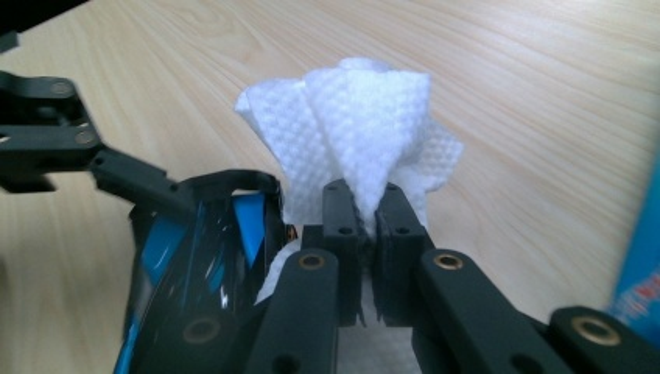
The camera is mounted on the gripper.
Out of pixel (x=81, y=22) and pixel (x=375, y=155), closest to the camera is pixel (x=375, y=155).
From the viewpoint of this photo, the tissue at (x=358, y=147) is 4 in away.
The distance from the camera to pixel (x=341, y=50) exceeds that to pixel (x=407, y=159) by 5 in.
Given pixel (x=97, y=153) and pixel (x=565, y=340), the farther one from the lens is pixel (x=97, y=153).
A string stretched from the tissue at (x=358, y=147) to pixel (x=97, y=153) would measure 4 in.
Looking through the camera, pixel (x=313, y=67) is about 9 in away.
